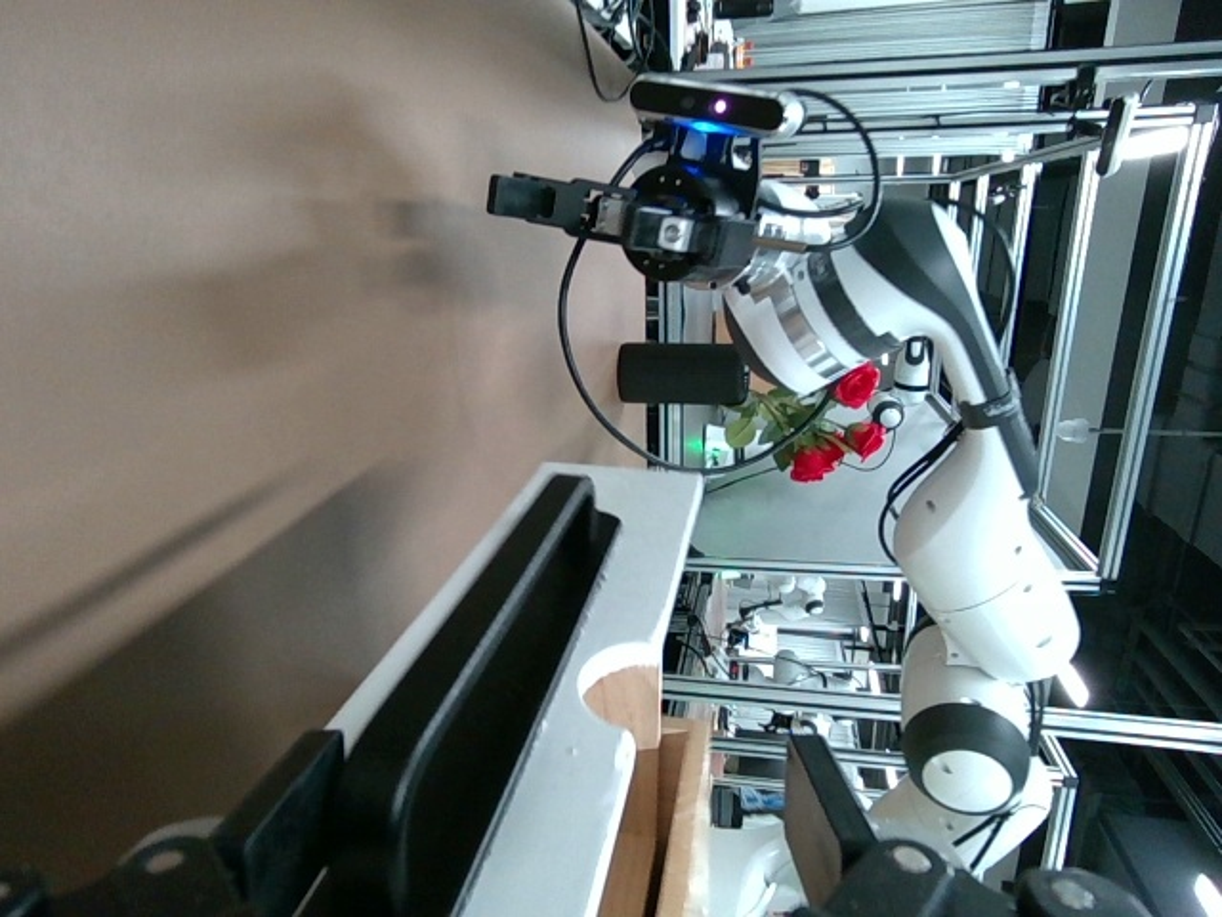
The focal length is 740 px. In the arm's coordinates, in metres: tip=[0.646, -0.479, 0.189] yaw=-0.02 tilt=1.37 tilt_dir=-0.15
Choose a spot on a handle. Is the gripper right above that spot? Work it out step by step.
Handle: at (485, 709)
Where the gripper would land: (500, 739)
Offset right in the picture ≈ 0.006 m, ignoring height (the point only appears left of the landing spot because of the viewpoint)
Offset up in the picture ≈ 0.003 m
Picture right, in the arm's axes = (cos(yaw), sin(yaw)) = (cos(-0.02), sin(-0.02)) = (1.000, -0.020)
Picture up, in the arm's axes = (-sin(yaw), cos(yaw)) = (0.020, 1.000)
Move = offset right × picture right + offset up × picture up = 0.006 × (1.000, -0.020) + 0.003 × (0.020, 1.000) = (0.006, 0.003) m
New position = tip + move = (0.646, -0.479) + (0.006, 0.003) = (0.652, -0.476) m
Length of the move = √(0.006² + 0.003²) = 0.007 m
Lined up (within 0.02 m)? 0.007 < 0.02, so yes
